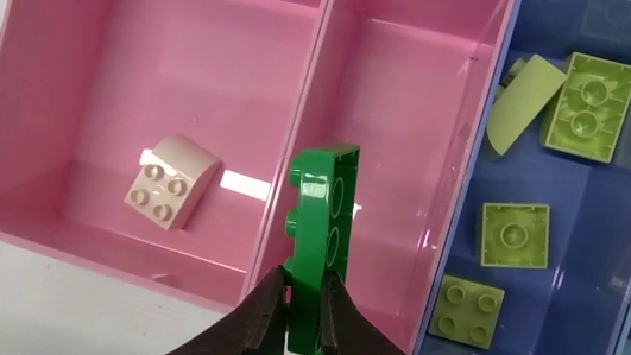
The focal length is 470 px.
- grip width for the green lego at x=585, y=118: 3.4 cm
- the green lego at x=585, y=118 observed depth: 22.5 cm
